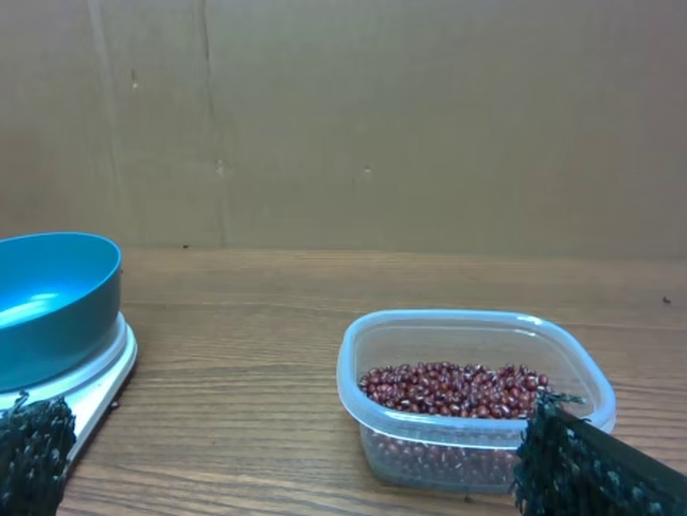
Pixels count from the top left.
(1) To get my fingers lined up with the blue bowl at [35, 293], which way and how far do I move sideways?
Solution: 9.8 in left
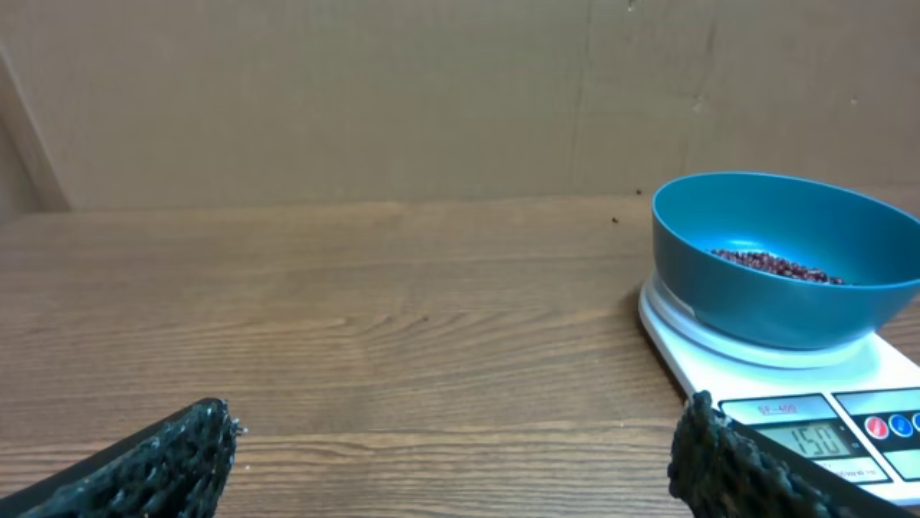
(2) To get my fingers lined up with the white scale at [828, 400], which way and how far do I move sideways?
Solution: 8.9 in right
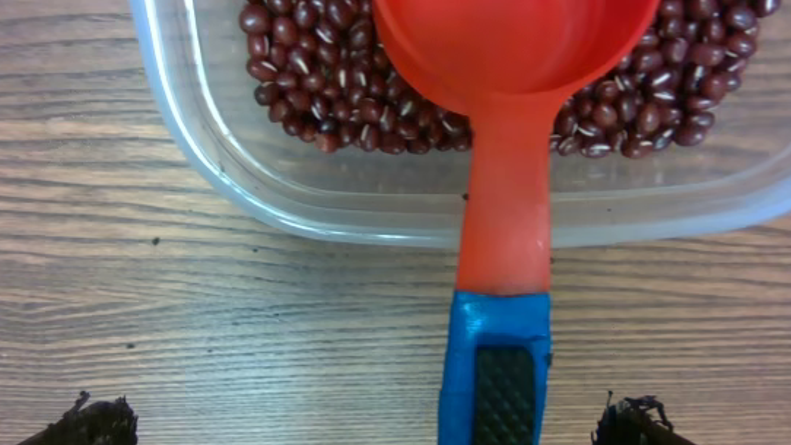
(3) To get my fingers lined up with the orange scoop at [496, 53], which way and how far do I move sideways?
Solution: 1.2 in right
